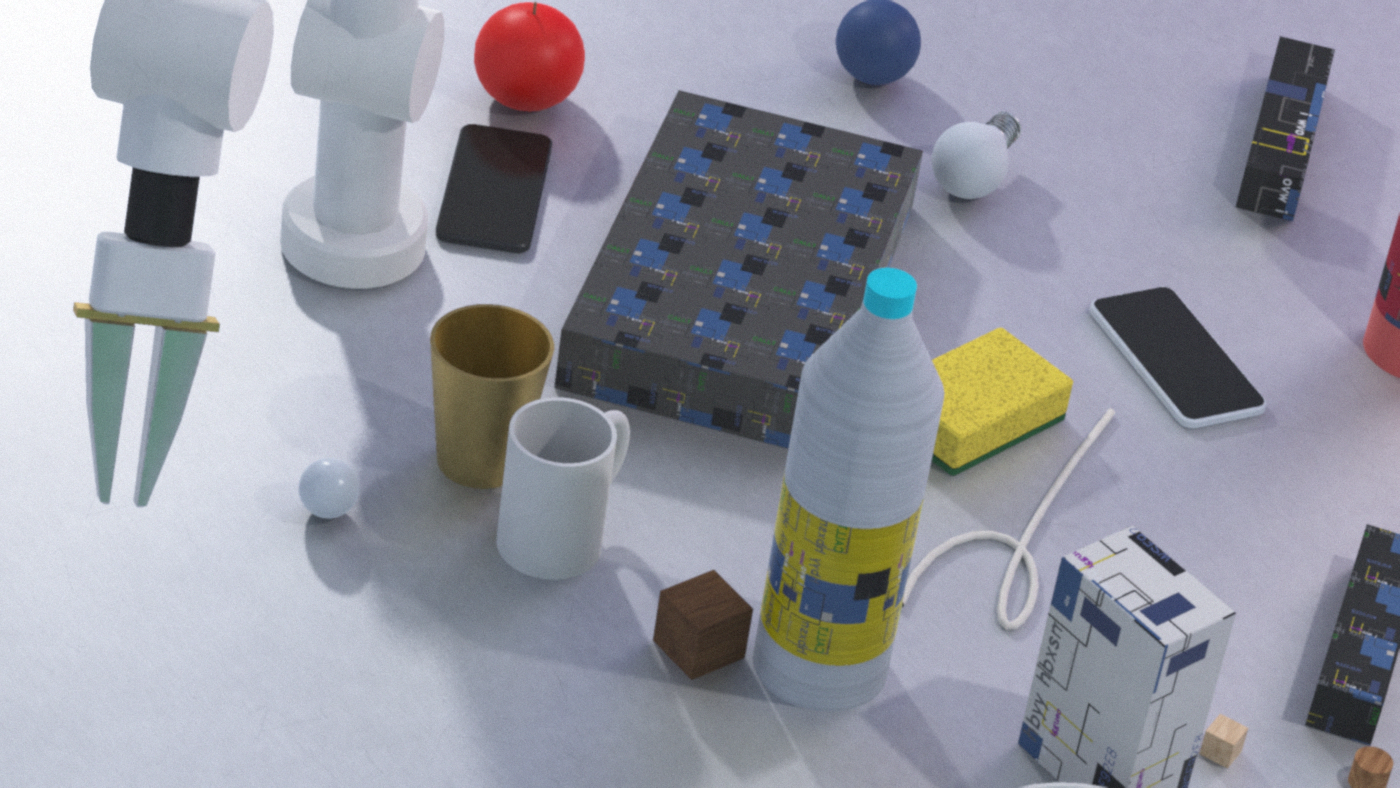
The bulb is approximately 0.06m in width.
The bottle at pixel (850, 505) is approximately 0.09m in width.
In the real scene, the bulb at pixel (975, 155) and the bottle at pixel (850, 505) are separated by 0.59m, point to point.
